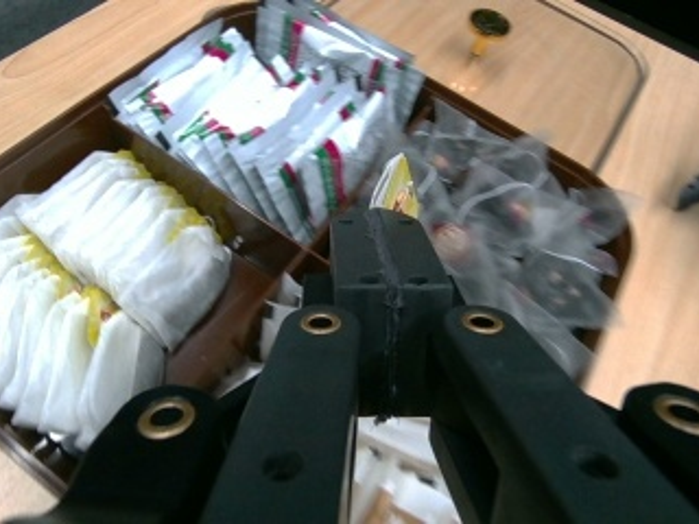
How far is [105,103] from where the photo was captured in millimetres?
229

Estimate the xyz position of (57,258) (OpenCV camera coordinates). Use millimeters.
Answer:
(-131, -1, 208)

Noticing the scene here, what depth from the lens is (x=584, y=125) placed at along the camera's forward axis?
1.196 ft

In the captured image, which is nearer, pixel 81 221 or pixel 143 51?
pixel 81 221

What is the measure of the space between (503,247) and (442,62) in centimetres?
21.6

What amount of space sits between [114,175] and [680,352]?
0.328 meters

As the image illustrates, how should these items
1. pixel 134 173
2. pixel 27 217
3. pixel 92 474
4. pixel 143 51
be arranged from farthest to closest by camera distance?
1. pixel 143 51
2. pixel 134 173
3. pixel 27 217
4. pixel 92 474

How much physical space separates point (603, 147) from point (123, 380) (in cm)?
35.5

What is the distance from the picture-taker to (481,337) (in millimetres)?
76

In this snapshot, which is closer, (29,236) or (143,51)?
(29,236)

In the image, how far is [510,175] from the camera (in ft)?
0.802

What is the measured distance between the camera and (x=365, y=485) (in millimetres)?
171

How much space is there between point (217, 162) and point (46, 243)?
0.085 meters

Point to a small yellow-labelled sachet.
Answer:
(398,188)

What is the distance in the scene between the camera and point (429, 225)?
0.227 metres

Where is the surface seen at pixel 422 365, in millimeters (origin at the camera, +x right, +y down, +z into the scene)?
(14, 20, 92)

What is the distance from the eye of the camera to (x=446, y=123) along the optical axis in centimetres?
25.4

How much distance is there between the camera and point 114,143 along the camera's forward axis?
0.242 metres
